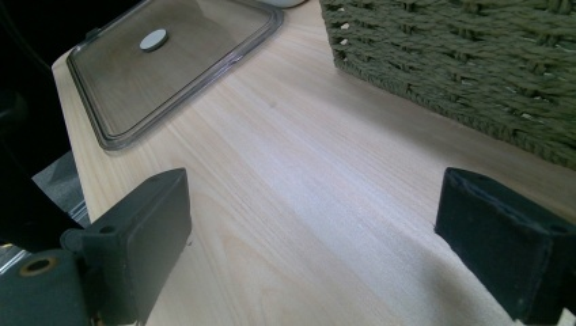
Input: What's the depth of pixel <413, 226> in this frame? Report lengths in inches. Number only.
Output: 5
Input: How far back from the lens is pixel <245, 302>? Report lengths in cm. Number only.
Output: 14
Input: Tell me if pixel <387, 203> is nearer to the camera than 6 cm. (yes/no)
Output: no
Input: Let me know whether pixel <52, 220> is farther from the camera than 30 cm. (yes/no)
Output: yes
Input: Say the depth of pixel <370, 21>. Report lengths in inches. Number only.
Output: 6
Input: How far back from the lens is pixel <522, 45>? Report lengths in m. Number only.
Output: 0.11
